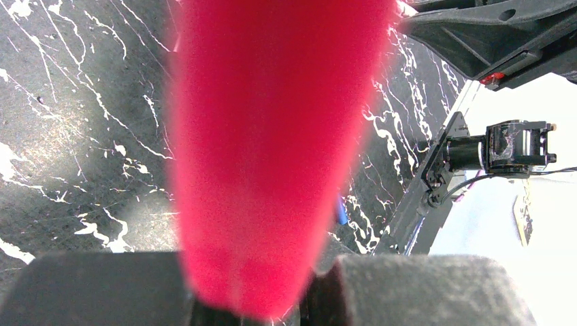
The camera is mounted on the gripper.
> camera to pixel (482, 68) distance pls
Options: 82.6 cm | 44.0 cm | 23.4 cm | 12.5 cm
23.4 cm
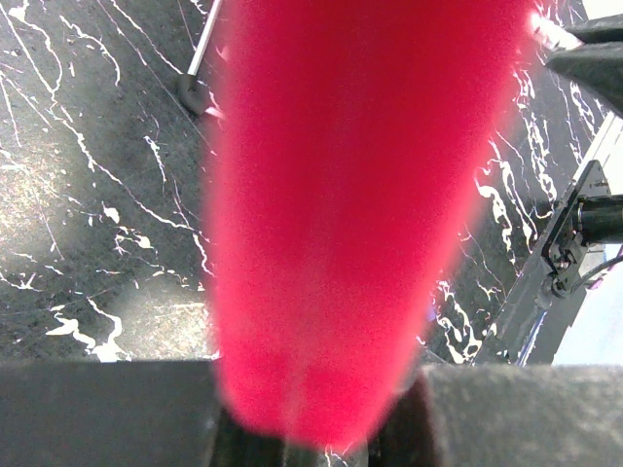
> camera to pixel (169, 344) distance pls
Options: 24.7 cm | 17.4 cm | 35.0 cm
24.7 cm
